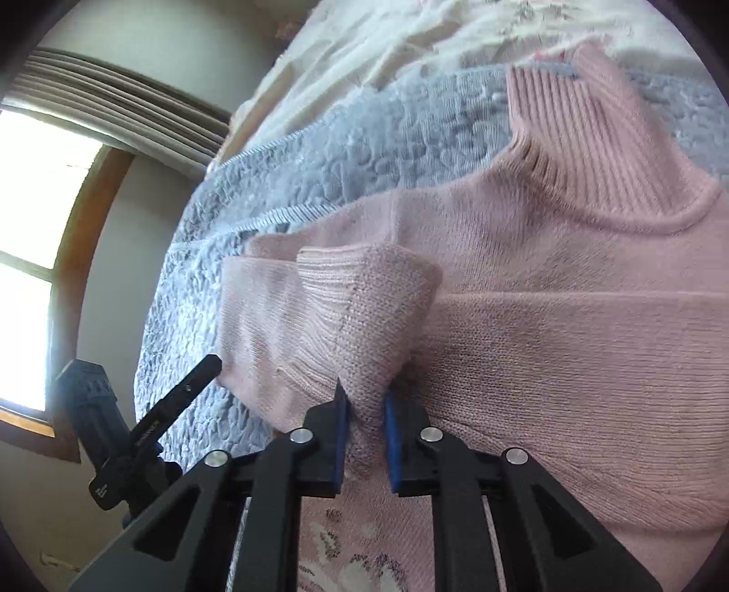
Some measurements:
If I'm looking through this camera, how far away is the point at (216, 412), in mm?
263 millimeters
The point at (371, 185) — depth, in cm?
22.0 centimeters
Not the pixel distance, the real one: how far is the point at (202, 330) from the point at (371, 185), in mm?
289 millimeters
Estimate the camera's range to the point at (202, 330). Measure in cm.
33.7 centimeters
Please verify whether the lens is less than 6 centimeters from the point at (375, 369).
no
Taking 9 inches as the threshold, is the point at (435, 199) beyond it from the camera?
no
